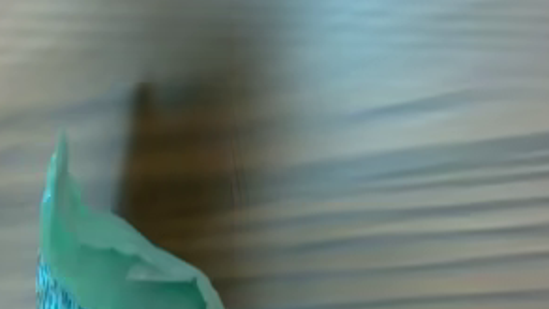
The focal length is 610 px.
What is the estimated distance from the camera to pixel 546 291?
0.587 ft

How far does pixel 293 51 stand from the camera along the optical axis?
0.16 meters

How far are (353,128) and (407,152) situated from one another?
0.02m

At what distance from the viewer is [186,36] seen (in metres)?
0.16

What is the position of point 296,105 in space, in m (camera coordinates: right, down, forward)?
(0.006, -0.013, 0.166)

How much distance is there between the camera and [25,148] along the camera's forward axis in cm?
16.3

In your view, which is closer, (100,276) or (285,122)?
(100,276)

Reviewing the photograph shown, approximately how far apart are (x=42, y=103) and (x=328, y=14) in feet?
0.27

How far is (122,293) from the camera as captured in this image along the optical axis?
0.11m

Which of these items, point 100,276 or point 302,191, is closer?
point 100,276

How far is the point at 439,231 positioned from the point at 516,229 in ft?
0.07

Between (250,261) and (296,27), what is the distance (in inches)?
2.60

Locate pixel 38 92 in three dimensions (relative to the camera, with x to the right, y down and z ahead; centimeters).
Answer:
(-6.4, -1.7, 16.2)

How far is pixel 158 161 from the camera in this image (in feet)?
0.55

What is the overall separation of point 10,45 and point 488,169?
0.13 meters

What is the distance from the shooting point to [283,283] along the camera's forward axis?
0.17m

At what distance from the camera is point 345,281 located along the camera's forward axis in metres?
0.17

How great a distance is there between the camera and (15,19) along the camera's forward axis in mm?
158

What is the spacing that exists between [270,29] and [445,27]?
0.05m

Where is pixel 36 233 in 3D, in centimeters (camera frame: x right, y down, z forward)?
(-6.8, 2.2, 16.7)

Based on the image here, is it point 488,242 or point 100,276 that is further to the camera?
point 488,242
